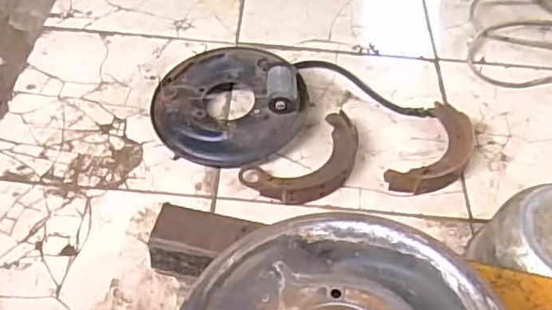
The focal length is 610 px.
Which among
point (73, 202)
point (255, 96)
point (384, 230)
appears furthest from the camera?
point (255, 96)

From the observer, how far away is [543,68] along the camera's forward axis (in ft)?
4.005

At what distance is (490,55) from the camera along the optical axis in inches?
49.10

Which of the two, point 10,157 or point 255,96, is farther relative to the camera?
point 255,96

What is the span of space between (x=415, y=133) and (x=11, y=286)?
2.304 feet

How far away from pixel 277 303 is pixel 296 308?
17 millimetres

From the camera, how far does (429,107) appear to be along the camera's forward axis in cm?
111.5

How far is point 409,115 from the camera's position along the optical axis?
1115mm

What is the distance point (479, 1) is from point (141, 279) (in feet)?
3.023

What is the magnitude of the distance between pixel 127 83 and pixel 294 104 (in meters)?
0.321

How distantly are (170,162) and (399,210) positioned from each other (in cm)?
37.8

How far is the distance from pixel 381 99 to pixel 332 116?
0.411 feet

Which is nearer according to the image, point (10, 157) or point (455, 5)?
point (10, 157)

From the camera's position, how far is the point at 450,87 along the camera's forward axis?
1.175m

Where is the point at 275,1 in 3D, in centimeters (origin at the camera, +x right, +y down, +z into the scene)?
(-0.2, -33.0, 131.3)

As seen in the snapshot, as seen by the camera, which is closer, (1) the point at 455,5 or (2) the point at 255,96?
(2) the point at 255,96

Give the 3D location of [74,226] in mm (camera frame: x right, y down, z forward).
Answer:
(-306, 109, 902)

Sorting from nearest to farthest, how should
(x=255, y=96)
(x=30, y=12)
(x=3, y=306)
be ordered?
(x=3, y=306) < (x=255, y=96) < (x=30, y=12)

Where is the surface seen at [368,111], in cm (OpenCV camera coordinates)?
(16.6, -7.9, 110.9)

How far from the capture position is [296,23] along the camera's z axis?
1.269 metres

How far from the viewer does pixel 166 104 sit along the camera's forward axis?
1.044 meters

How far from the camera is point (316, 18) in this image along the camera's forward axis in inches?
50.88

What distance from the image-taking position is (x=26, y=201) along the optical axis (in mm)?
923
